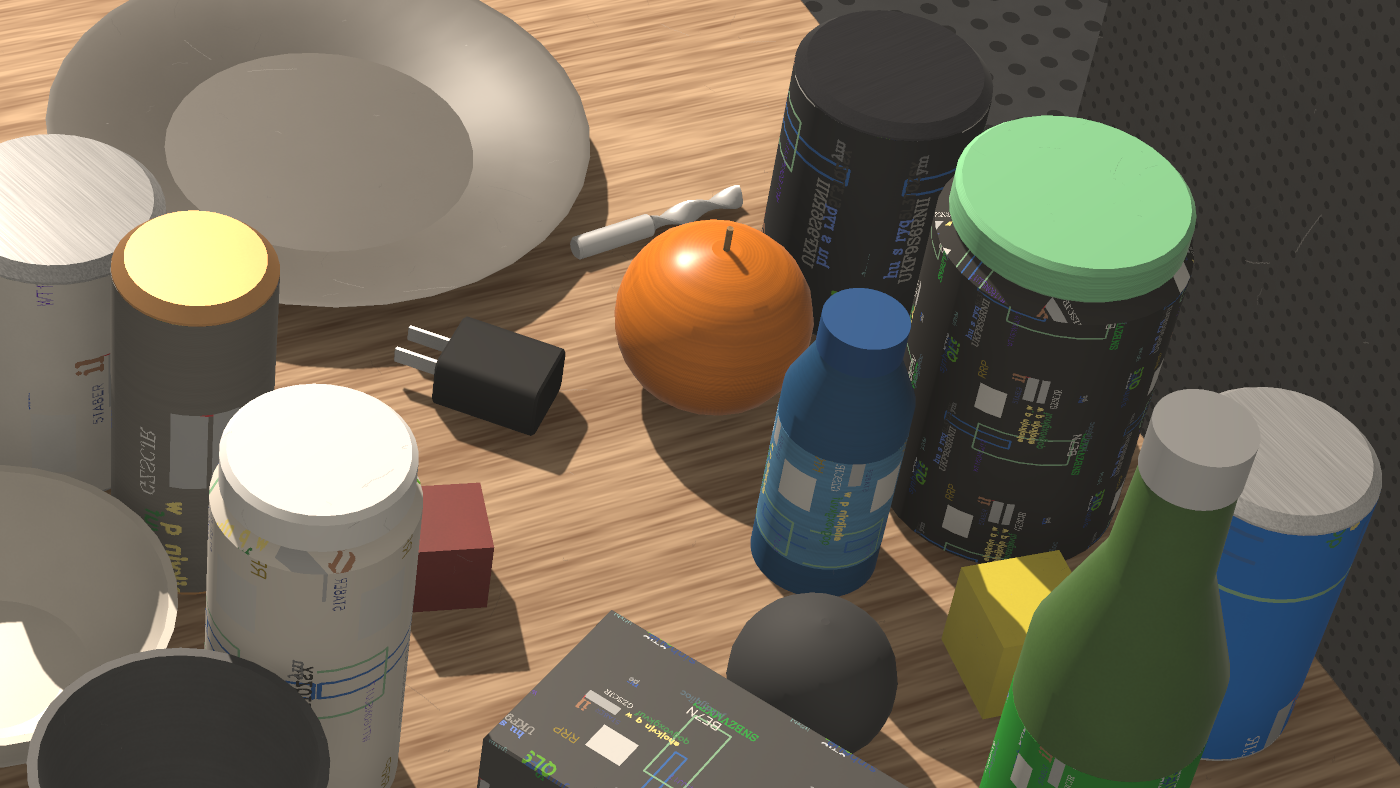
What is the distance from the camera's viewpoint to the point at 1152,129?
1650 millimetres

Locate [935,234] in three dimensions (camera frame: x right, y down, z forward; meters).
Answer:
(0.080, -0.054, 1.053)

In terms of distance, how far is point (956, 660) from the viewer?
42.48 inches

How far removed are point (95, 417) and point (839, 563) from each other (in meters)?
0.260

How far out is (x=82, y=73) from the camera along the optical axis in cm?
122.3

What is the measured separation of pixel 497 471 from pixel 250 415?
21.4 cm

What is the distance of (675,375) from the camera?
1.117 m

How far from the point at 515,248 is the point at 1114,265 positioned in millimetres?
262

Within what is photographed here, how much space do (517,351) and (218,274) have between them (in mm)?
178

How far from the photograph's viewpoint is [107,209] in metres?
1.028

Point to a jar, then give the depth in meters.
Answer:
[1040, 335], 1.032 meters

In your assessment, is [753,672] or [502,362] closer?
[753,672]

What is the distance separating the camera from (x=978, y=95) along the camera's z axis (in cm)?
113.3

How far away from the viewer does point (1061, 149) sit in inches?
41.73

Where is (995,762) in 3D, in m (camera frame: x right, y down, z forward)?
(0.089, 0.111, 0.938)

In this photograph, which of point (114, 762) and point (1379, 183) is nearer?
point (114, 762)

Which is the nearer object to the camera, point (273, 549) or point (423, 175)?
point (273, 549)

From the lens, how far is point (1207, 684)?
88.9 centimetres
